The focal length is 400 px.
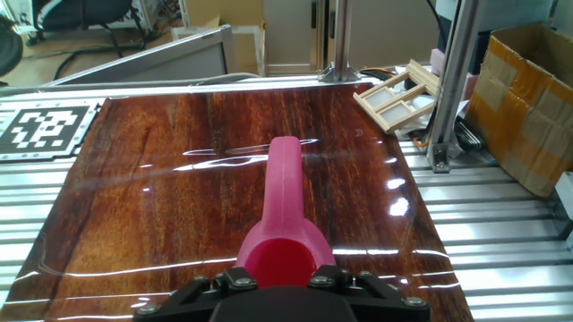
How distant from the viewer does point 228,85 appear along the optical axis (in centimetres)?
98.1

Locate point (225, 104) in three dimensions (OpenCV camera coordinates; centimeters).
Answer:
(-14.6, -12.1, 91.9)

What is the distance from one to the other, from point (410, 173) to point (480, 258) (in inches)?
7.57

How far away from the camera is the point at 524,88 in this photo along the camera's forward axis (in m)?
0.627

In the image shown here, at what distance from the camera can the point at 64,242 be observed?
62.9cm

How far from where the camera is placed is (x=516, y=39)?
2.327 feet

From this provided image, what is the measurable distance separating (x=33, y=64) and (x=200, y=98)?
2.723m

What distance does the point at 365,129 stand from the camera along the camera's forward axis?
32.62 inches

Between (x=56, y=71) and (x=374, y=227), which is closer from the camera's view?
(x=374, y=227)

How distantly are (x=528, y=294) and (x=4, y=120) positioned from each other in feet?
3.423

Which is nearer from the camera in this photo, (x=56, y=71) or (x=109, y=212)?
(x=109, y=212)

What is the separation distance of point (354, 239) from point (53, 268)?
44.5 cm

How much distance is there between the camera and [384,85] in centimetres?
88.0

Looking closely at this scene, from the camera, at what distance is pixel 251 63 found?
2075 mm

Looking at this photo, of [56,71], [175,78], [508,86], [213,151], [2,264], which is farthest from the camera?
[56,71]

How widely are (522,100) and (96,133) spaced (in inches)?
31.32

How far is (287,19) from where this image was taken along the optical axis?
216.5 centimetres

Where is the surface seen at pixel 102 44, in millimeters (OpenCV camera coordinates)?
(-1488, -901, 3241)

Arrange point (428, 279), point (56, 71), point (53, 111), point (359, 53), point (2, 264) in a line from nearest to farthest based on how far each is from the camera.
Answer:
point (428, 279) → point (2, 264) → point (53, 111) → point (359, 53) → point (56, 71)

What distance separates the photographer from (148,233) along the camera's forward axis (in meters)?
0.636

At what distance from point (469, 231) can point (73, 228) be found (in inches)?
24.45

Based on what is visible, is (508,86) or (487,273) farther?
(508,86)

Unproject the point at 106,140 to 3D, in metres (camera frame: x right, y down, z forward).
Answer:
(-0.372, -0.033, 0.826)
